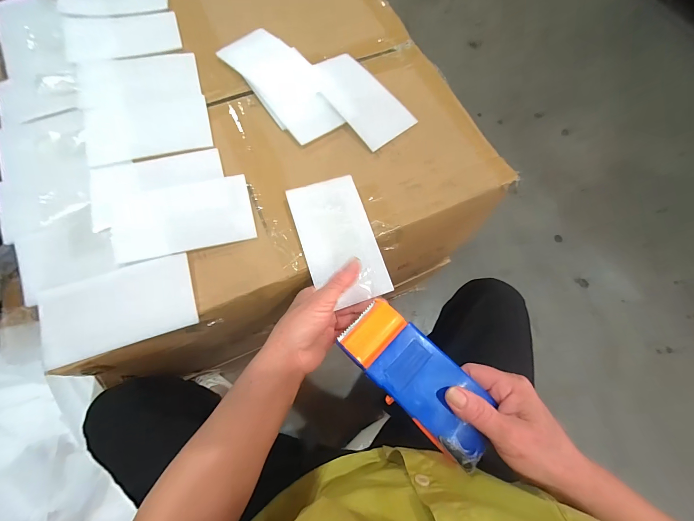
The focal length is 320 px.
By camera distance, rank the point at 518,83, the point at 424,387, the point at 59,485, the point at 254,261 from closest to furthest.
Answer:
the point at 424,387, the point at 254,261, the point at 59,485, the point at 518,83

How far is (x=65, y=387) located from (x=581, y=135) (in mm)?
1515

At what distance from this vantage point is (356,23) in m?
0.488

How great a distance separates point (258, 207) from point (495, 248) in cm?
86.1

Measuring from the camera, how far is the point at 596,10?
142.1 centimetres

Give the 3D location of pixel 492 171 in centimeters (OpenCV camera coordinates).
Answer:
(18.1, -11.1, 39.3)

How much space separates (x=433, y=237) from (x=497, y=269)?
0.683 metres

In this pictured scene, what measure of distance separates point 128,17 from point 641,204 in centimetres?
150.2

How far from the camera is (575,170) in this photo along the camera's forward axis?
1.136 m

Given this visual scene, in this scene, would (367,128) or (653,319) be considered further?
(653,319)

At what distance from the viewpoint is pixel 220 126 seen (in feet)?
1.335

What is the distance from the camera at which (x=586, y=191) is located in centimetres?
91.6

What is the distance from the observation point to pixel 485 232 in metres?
1.002

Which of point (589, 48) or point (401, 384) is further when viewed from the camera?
point (589, 48)

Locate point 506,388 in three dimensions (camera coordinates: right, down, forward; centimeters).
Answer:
(12.7, 10.2, 25.2)

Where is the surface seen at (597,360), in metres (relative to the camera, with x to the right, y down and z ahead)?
(0.657, 0.263, 0.830)

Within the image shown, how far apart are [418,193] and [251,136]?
0.223 meters

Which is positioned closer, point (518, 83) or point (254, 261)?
point (254, 261)

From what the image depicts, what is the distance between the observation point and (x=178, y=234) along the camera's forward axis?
35.2 cm

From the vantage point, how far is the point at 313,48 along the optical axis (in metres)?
0.481

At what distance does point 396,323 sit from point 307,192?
0.575 feet

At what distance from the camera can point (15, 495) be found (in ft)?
1.666

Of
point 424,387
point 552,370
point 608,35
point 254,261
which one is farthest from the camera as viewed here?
point 608,35
